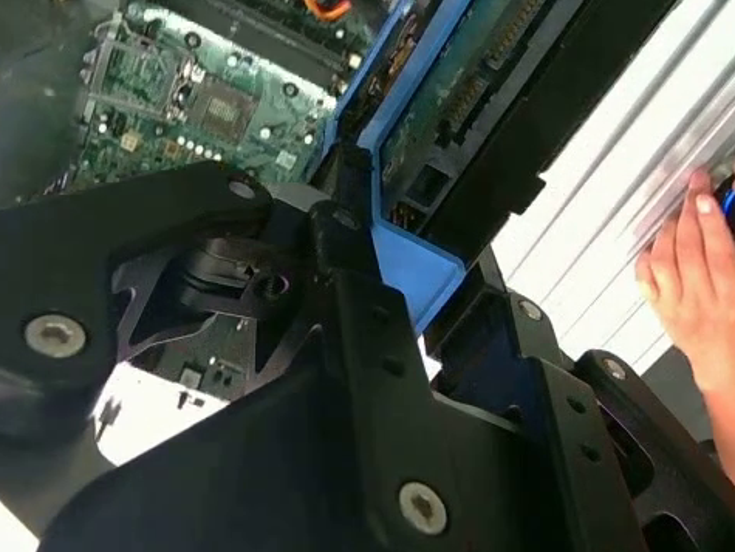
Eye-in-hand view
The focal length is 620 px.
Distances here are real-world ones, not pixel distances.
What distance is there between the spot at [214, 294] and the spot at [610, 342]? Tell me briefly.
That's roughly 53.7 cm.
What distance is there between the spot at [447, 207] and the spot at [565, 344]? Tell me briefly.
That's roughly 49.1 cm.
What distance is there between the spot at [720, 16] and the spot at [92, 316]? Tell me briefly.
That's roughly 48.0 cm.
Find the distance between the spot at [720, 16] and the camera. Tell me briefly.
Roughly 41.5 cm.
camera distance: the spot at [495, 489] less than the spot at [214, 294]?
yes
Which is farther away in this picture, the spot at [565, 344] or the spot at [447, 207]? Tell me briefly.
My answer is the spot at [565, 344].
